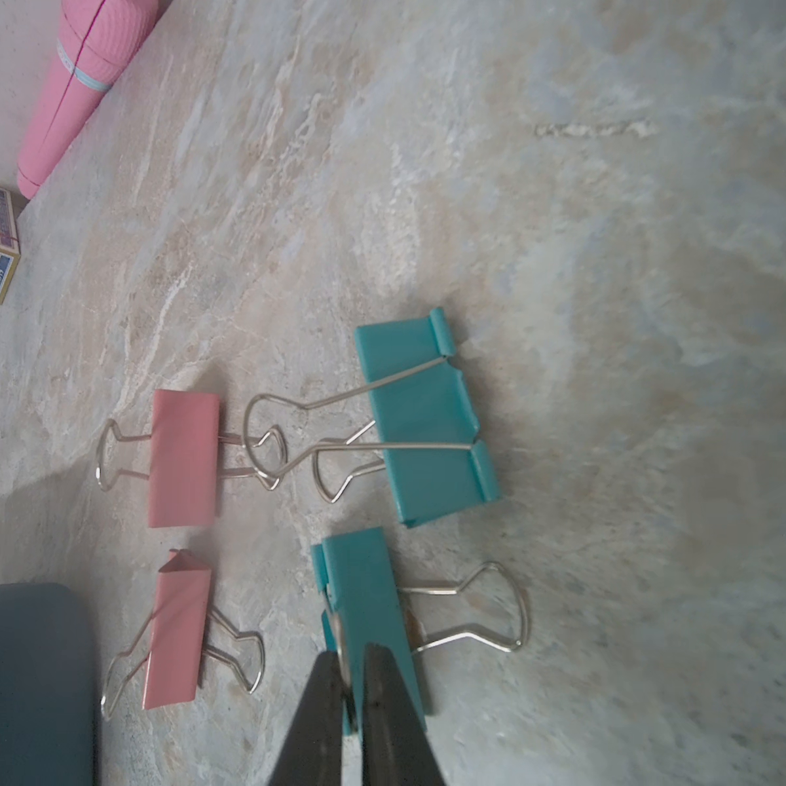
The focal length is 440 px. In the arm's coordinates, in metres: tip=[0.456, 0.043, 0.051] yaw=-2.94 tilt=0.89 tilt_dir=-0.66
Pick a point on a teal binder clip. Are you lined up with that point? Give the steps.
Teal binder clip: at (369, 599)
Spot straight below the gripper: (431, 632)
Offset right in the picture ≈ -0.012 m
Offset up in the picture ≈ 0.008 m
Picture right, in the arm's axes = (cos(yaw), sin(yaw)) = (cos(-2.94), sin(-2.94)) = (-0.980, -0.200)
Picture up, in the arm's axes = (-sin(yaw), cos(yaw)) = (0.200, -0.980)
Move = offset right * picture right + offset up * picture up = -0.012 * (-0.980, -0.200) + 0.008 * (0.200, -0.980) = (0.013, -0.005) m
Target = tip + move = (0.456, 0.043) + (0.013, -0.005) = (0.469, 0.038) m
Length of the move = sqrt(0.013^2 + (-0.005)^2) = 0.014 m
Lined up (within 0.02 m)? 0.014 < 0.02, so yes
